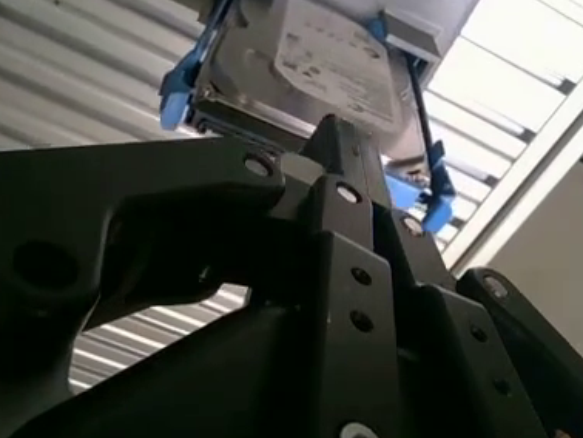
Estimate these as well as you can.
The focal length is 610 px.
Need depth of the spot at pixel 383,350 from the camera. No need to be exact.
3 in.

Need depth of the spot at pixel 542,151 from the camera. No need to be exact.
16 in.

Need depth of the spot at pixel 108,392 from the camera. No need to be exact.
3 in.

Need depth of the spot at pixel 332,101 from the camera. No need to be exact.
10 in.

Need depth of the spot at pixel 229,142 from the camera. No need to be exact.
4 in.

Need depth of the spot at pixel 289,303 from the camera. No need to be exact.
4 in.

